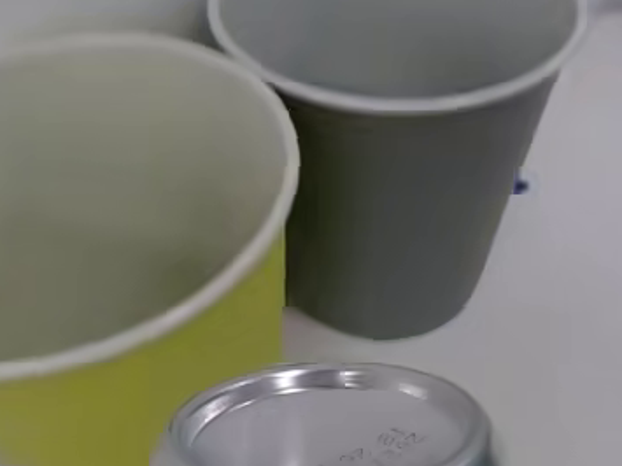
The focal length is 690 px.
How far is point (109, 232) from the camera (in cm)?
43.3
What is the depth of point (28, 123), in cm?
36.9
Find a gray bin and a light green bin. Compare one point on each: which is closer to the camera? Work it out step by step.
Gray bin: pixel (396, 114), depth ≈ 32.4 cm
Light green bin: pixel (90, 270), depth ≈ 44.8 cm
Compare the depths: 32.4 < 44.8
Closer: gray bin
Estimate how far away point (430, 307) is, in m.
0.490
